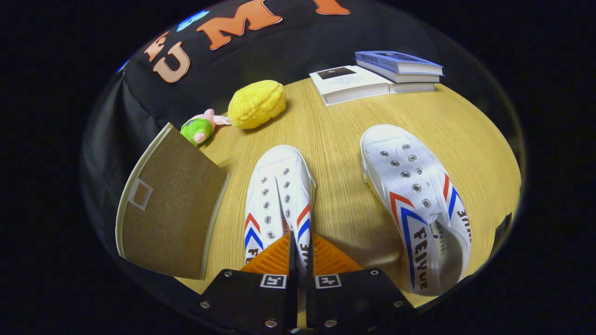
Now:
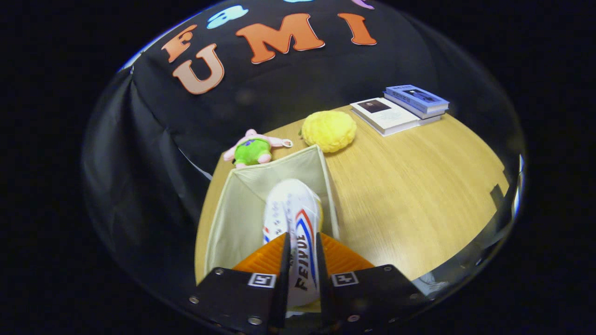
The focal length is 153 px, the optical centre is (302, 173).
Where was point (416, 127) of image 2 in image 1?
[387, 95]
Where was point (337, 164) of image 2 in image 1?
[251, 142]
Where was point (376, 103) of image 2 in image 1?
[340, 70]
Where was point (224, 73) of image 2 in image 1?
[190, 62]
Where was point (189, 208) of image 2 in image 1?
hidden
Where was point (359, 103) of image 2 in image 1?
[320, 72]
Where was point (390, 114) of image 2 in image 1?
[347, 78]
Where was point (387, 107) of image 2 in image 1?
[351, 72]
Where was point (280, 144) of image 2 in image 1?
[221, 122]
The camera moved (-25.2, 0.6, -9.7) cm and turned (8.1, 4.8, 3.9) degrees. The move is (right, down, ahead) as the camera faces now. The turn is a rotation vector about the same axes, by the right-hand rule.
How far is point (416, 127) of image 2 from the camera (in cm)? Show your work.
Match in image 1: (387, 95)
Lens distortion: too large to triangulate
Depth by eye ≈ 40.3 cm
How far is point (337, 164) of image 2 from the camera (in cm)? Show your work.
Match in image 1: (251, 142)
Lens distortion: too large to triangulate
Depth by eye ≈ 42.7 cm
